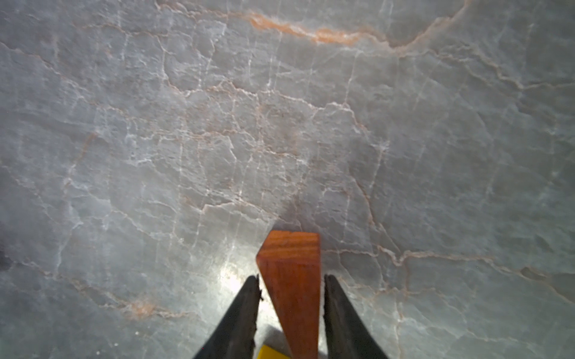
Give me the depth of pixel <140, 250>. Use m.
About 0.120 m.
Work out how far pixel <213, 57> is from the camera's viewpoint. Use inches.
About 4.1 in.
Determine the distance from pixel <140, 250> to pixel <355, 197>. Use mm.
About 127 mm.
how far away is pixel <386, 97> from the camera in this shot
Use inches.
About 3.8 in.
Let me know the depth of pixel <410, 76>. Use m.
About 0.094 m.
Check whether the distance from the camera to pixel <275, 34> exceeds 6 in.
No.
